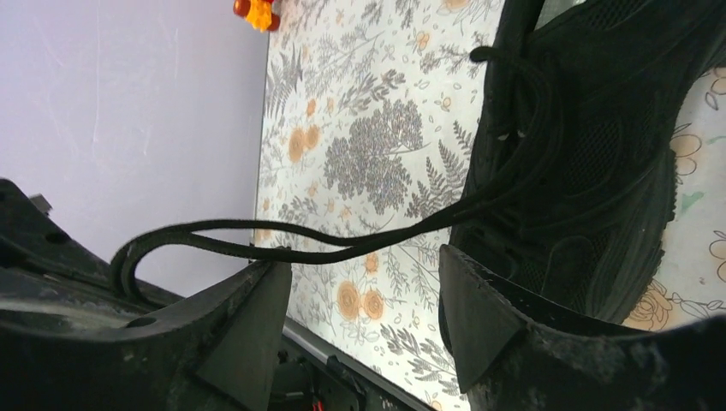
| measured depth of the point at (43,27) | 0.489 metres |
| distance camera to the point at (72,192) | 0.521 metres |
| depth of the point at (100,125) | 0.534 metres |
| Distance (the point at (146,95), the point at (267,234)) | 0.287 metres |
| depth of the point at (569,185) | 0.145 metres |
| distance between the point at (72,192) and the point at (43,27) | 0.220 metres |
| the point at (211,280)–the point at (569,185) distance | 0.633 metres |
